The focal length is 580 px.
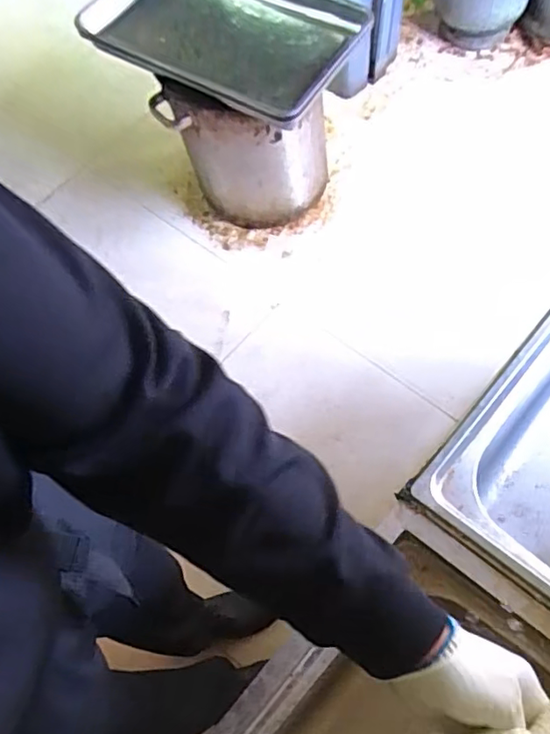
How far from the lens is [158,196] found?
1.952m

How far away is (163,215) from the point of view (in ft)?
6.343

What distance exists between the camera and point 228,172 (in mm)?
1680

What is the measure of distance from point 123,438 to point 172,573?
0.678m

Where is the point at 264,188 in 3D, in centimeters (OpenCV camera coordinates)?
(0.6, -42.1, 167.1)

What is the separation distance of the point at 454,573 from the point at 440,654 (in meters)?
0.245

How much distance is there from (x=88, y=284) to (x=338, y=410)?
1314 mm

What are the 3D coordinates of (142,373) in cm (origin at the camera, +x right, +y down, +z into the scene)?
(-6.4, 1.1, 32.5)

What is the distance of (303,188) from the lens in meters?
1.787

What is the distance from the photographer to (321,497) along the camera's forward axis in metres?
0.376

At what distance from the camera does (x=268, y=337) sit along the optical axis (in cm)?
171.3

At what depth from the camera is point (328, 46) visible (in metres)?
1.533

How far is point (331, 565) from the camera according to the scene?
13.87 inches

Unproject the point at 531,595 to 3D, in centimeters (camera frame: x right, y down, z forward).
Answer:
(27.5, 24.7, 53.6)

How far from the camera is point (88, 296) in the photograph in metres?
0.312
